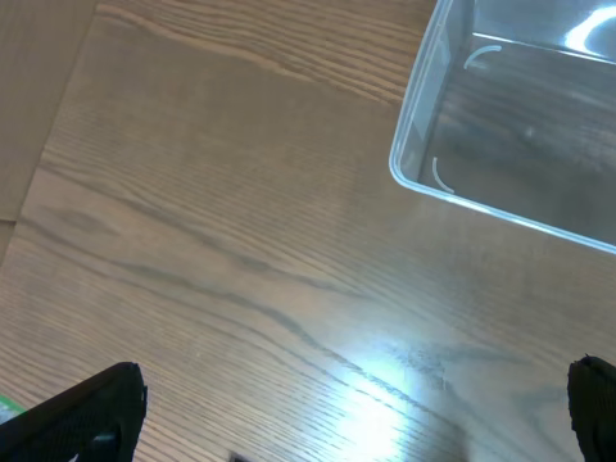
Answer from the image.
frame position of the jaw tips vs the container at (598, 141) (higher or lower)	lower
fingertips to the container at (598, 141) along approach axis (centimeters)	30.3
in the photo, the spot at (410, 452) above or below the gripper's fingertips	below
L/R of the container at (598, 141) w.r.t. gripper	right
